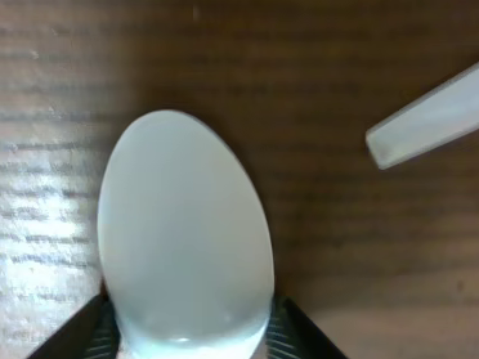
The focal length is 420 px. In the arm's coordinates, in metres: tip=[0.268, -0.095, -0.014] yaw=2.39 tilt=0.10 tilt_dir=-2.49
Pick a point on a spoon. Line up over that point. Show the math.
Spoon: pixel (183, 224)
Spot straight below the gripper: (188, 328)
Offset right in the picture ≈ -0.001 m
Offset up in the picture ≈ 0.028 m
Picture right, in the arm's axes = (cos(yaw), sin(yaw)) = (cos(2.39), sin(2.39)) = (-0.731, 0.683)
Picture up, in the arm's axes = (-sin(yaw), cos(yaw)) = (-0.683, -0.731)
Move = offset right × picture right + offset up × picture up = -0.001 × (-0.731, 0.683) + 0.028 × (-0.683, -0.731) = (-0.018, -0.021) m
New position = tip + move = (0.268, -0.095) + (-0.018, -0.021) = (0.250, -0.116) m
Distance to move = √((-0.018)² + (-0.021)²) = 0.028 m
Lined up before the move (within 0.02 m)? 0.028 ≥ 0.02, so no
